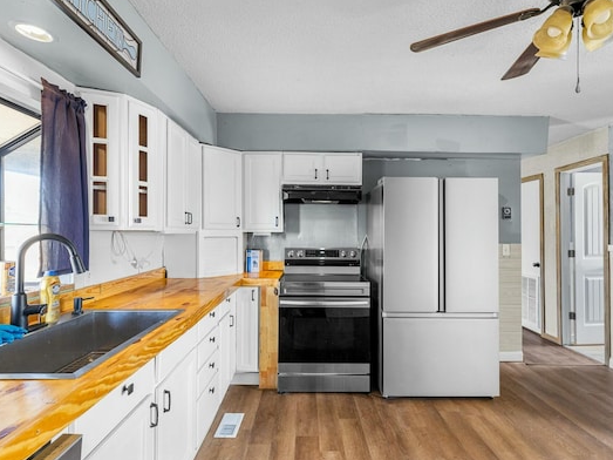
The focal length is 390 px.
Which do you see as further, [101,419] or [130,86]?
[130,86]

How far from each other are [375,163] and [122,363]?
10.4ft

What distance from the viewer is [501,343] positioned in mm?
3830

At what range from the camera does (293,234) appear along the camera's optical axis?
3832mm

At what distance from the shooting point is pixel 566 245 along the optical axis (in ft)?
14.0

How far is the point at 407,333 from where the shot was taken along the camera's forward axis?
299 centimetres

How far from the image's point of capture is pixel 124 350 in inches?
50.1

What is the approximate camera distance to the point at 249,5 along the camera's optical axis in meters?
1.88

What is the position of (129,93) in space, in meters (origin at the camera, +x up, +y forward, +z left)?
(0.76, 2.17, 0.99)

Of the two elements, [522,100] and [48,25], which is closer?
[48,25]

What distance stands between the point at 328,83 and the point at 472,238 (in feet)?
5.30

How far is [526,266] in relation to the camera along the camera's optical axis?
4.91 m

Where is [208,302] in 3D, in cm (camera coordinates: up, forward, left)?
(-40, 214, 54)

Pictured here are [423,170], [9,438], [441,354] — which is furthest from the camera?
[423,170]

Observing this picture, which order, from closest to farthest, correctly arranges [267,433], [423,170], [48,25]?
[48,25], [267,433], [423,170]

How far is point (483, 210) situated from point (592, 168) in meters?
2.14

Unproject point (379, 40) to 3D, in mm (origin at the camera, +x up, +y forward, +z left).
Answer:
(1082, 2187, -416)

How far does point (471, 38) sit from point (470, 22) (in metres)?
0.19

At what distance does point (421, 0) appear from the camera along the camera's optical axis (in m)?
1.81

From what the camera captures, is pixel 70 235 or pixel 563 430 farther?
pixel 563 430

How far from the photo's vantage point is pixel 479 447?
7.63 ft

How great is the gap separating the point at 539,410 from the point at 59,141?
137 inches

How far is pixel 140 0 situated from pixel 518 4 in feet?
5.97
